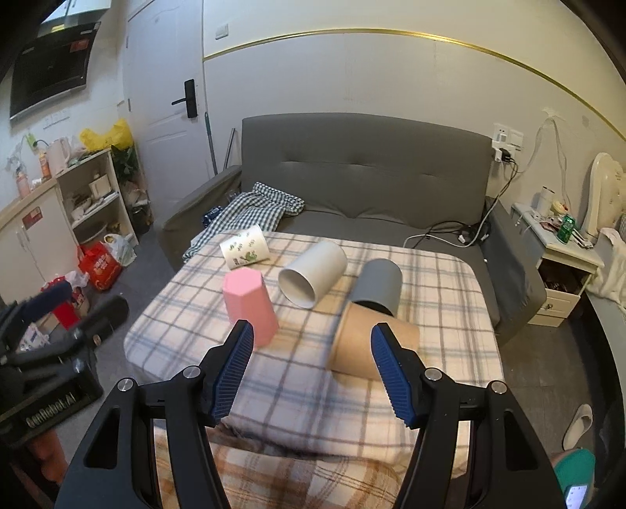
**Question:** distance camera pixel (500, 323)
**Answer:** 56.4cm

**Question:** Which one is closer up, pixel (138, 178) or pixel (131, 335)?
**Answer:** pixel (131, 335)

**Question:** In this picture, how far from the camera is pixel (425, 295)?
**Answer:** 37.4cm

**Question:** Which has the lower depth value, pixel (148, 263) or pixel (301, 350)?
**Answer:** pixel (301, 350)

**Question:** Camera distance of pixel (369, 291)?
**Answer:** 29.5cm

**Question:** I need the actual distance from pixel (301, 350) to pixel (131, 335), not the on-screen one.
**Answer:** 28.7cm

**Question:** What's the length of the vector from pixel (425, 295) to pixel (138, 178)?
**Answer:** 220.3cm

